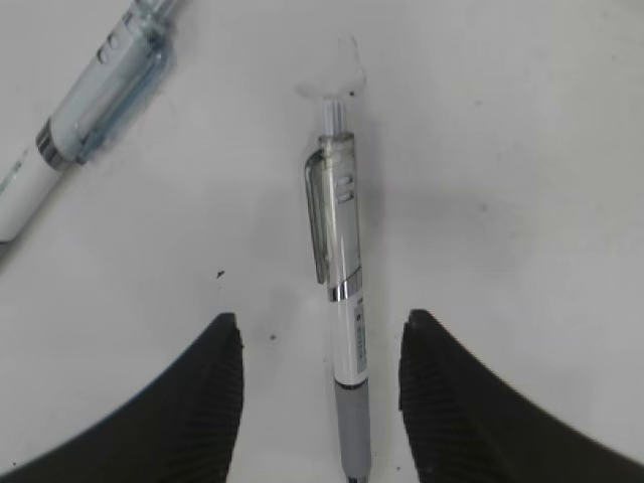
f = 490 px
(1) How far away does the surface at (x=157, y=396) sit from the point where this was shot? Round it. Answer in a sentence.
Solution: Seen from the camera, the surface at (x=157, y=396) lies at a depth of 8 centimeters.
(2) Please verify whether the lens is less than 12 centimeters from the surface at (x=98, y=162). Reply YES or NO.
Solution: NO
(3) Not the pixel distance, the real one: how far is the surface at (x=98, y=162) from the grey-gripped pen at (x=344, y=332)? Round it. Answer in a sentence.
Solution: Between the surface at (x=98, y=162) and the grey-gripped pen at (x=344, y=332), the distance is 9 centimeters.
(4) Where along the depth axis is the surface at (x=460, y=432), counting from the camera? Round it. Answer in a sentence.
Solution: Seen from the camera, the surface at (x=460, y=432) lies at a depth of 8 centimeters.
(5) Who is nearer to the camera, the grey-gripped pen at (x=344, y=332) or the surface at (x=113, y=79)? Answer in a sentence.
Solution: The nearer to the camera, of the grey-gripped pen at (x=344, y=332) and the surface at (x=113, y=79), is the surface at (x=113, y=79).
(6) what is distance between the surface at (x=516, y=213) and the surface at (x=395, y=170)
Round it. Answer in a sentence.
Solution: The distance from the surface at (x=516, y=213) to the surface at (x=395, y=170) is 4 centimeters.
(7) I'm wondering how far the surface at (x=78, y=42) is from the surface at (x=157, y=396). Round it. Answer in a sentence.
Solution: The actual distance between the surface at (x=157, y=396) and the surface at (x=78, y=42) is close to 11 centimeters.
